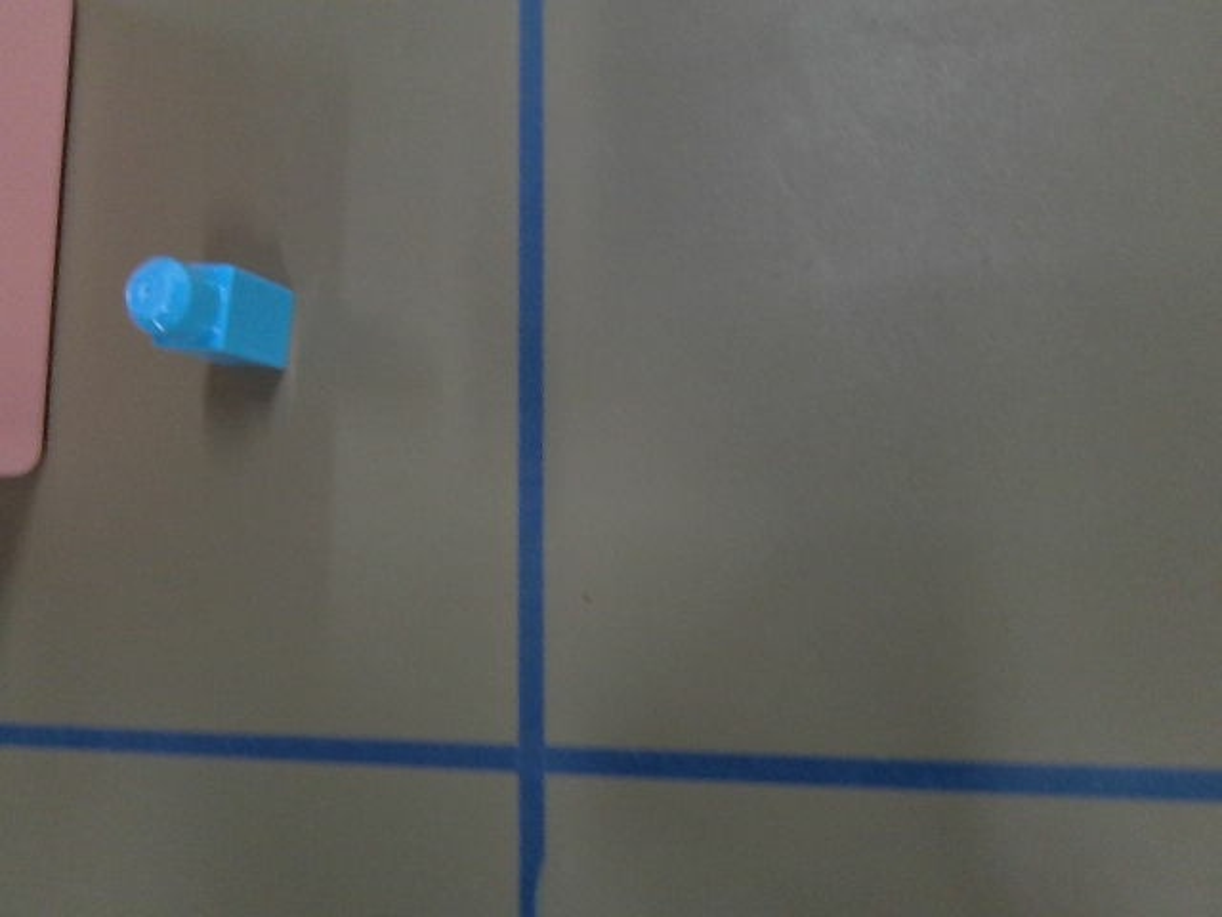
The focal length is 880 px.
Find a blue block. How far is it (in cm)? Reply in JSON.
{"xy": [218, 314], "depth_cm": 31.6}
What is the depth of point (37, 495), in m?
0.377
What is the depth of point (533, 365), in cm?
32.5
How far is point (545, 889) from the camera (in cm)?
30.9
